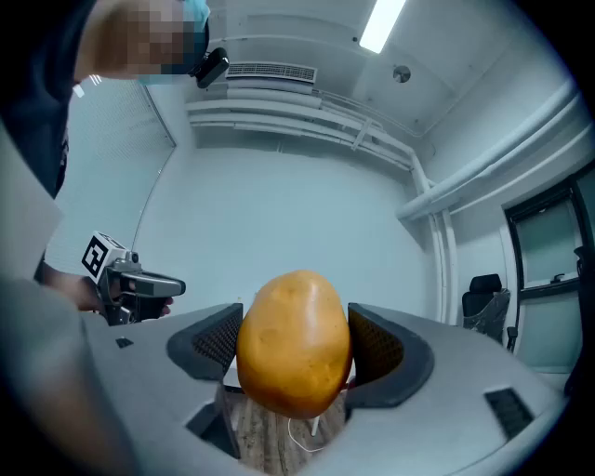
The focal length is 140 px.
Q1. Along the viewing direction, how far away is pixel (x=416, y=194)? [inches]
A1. 68.6 in

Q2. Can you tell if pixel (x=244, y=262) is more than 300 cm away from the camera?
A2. No

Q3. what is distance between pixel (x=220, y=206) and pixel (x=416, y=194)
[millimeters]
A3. 2700 mm

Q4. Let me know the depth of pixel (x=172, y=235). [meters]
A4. 1.158 m

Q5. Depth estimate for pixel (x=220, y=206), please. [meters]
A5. 1.352 m

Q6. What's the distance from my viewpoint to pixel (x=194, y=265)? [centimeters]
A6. 113.1 cm

